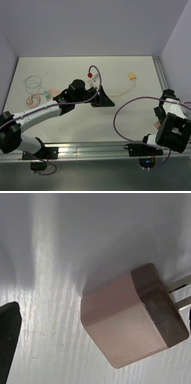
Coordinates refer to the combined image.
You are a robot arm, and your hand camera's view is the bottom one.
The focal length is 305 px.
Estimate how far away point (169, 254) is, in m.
0.165
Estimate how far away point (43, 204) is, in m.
0.146
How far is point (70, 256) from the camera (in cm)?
15.9
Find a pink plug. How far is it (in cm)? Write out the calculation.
Pixel: (127, 321)
Endpoints: (126, 272), (160, 351)
Span in pixels = √((160 - 126)² + (351 - 272)²) = 86 px
Real span ≈ 4.5 cm
Distance = focal length × real span / span in pixels = 305 × 4.5 / 86 = 16.0 cm
